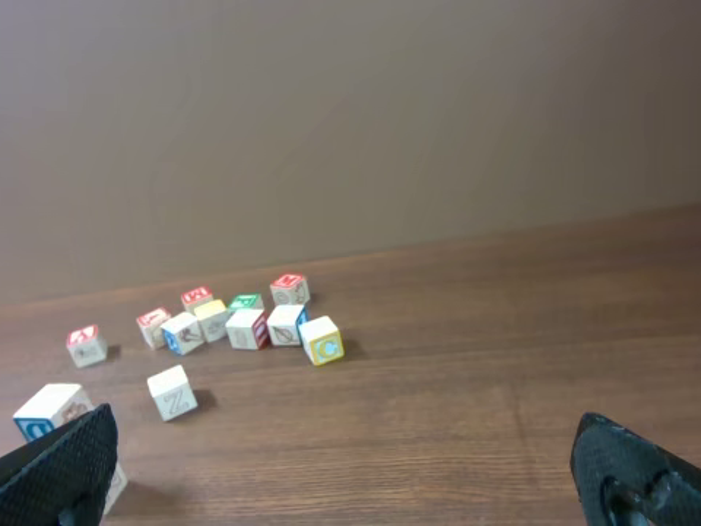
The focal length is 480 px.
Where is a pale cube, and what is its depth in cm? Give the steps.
Location: (88, 348)
Edge pixels: (81, 328), (92, 363)
Apparent size = √((92 − 81)² + (363 − 328)²) = 37 px
Actual size ≈ 3.9 cm
Depth = focal length × actual size ÷ apparent size = 480 × 3.9 ÷ 37 = 50.6 cm
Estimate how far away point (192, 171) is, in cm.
60.6
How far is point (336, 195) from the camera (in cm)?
61.0
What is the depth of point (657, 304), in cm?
42.3
